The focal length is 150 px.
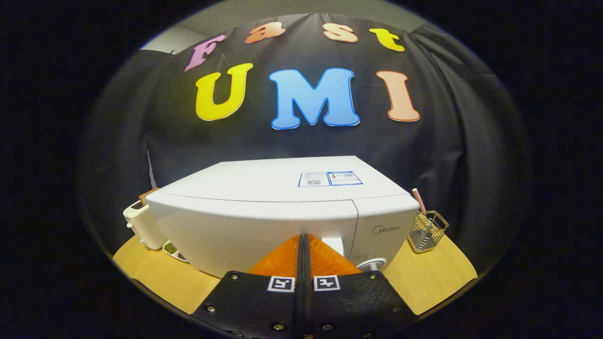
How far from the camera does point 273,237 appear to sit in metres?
0.137

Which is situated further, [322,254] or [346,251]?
[346,251]

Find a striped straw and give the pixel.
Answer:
(419, 199)

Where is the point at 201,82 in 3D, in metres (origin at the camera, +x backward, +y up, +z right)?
(-0.511, 0.556, -0.547)

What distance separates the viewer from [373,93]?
511 mm

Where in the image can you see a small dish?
[175,251]

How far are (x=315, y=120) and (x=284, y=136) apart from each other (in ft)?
0.461

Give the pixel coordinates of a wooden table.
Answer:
[424, 278]

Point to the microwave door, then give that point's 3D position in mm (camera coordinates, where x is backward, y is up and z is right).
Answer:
(245, 230), at (-136, -63, -60)

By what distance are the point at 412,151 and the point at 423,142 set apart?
0.081 meters

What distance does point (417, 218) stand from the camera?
34.0cm

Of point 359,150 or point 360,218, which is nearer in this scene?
point 360,218

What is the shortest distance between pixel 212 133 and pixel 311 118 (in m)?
0.450

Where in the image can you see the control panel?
(384, 235)

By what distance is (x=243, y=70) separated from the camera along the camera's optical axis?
0.507 m

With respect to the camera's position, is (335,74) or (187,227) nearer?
(187,227)

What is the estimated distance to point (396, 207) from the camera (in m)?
0.126

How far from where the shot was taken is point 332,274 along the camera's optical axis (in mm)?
79

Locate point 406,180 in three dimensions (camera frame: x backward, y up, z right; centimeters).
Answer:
(-59.5, -2.6, 45.2)

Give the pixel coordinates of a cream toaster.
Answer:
(142, 231)

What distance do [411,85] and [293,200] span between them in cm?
78.5

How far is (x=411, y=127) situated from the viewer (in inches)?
20.83

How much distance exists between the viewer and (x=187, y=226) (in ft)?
0.473
